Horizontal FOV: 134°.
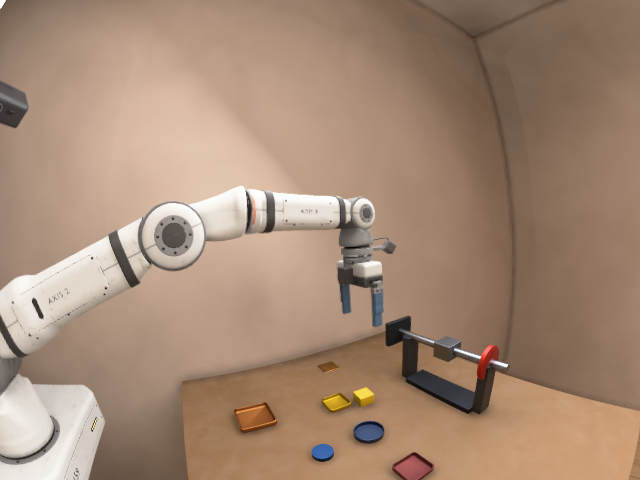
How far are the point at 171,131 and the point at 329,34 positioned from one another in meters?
0.78

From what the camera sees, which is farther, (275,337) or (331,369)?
(275,337)

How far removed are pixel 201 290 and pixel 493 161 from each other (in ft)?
5.89

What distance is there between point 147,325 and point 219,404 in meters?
0.31

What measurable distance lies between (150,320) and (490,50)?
2.59 m

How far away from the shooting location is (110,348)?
60.6cm

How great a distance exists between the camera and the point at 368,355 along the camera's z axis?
0.86m

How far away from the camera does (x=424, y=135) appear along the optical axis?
1169 millimetres

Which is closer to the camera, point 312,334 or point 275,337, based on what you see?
point 275,337

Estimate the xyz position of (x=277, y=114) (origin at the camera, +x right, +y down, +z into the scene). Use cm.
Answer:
(-14.4, -42.4, 84.8)

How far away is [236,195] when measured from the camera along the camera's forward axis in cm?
40.4

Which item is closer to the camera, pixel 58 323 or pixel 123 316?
pixel 58 323

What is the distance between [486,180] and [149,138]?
1.71 metres

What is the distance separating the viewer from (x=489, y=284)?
1.45 metres

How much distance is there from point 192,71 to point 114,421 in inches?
47.10

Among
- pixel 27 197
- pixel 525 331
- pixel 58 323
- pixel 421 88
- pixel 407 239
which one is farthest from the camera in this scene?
pixel 525 331

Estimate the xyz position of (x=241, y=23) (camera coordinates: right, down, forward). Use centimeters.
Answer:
(-29.5, -81.5, 77.0)

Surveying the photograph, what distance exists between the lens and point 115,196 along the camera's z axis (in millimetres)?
626

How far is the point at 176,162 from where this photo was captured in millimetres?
708

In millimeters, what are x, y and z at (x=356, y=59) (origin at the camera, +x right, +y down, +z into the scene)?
(158, -783, 998)

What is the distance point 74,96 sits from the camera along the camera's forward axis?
52.8cm

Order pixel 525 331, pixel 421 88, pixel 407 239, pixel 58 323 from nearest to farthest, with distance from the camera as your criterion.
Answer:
1. pixel 58 323
2. pixel 407 239
3. pixel 421 88
4. pixel 525 331

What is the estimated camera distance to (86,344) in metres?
0.57
